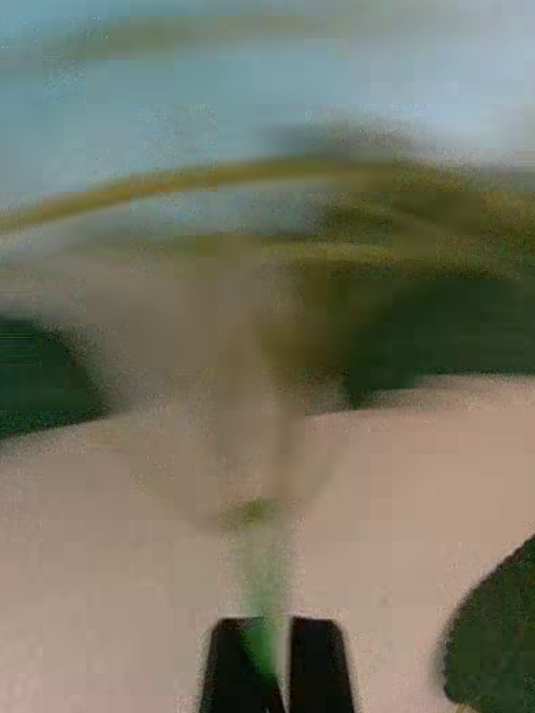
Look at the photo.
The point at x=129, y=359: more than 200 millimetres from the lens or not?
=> nope
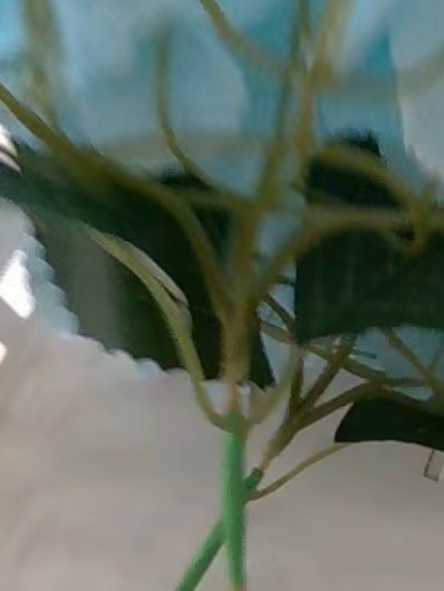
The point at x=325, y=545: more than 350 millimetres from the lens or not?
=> nope
